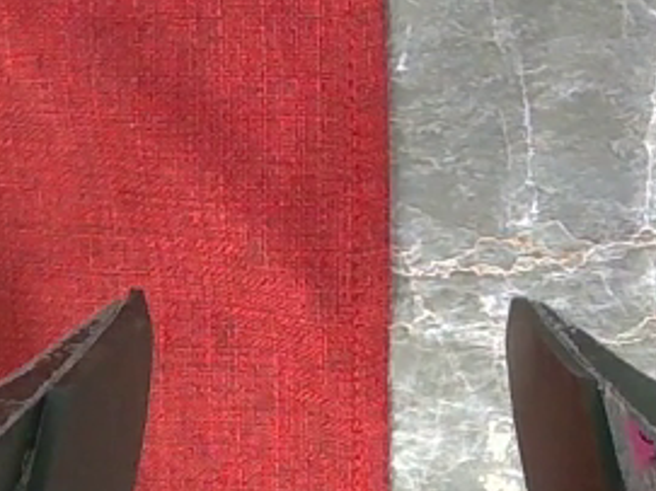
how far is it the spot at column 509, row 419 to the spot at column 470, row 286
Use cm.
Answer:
Roughly 3.2 cm.
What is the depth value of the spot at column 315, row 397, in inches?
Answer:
Roughly 8.2 in.
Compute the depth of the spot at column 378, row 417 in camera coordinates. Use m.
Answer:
Roughly 0.208 m.
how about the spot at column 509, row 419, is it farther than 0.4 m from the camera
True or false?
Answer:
False.
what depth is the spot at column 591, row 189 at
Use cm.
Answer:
Roughly 18.3 cm.
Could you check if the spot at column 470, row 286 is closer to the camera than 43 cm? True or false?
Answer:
True.
